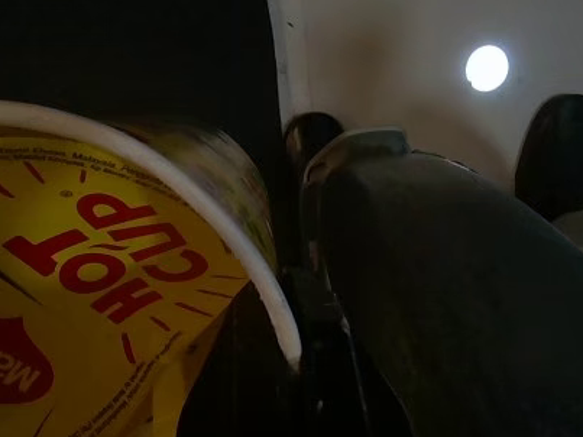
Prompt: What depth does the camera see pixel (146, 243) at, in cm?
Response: Somewhere near 11.5 centimetres.

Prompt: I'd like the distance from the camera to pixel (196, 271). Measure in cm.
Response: Somewhere near 12.4 centimetres.

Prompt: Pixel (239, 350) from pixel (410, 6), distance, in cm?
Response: Roughly 56.7 centimetres in a straight line.

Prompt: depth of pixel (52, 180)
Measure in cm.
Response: It's about 9.5 centimetres away.

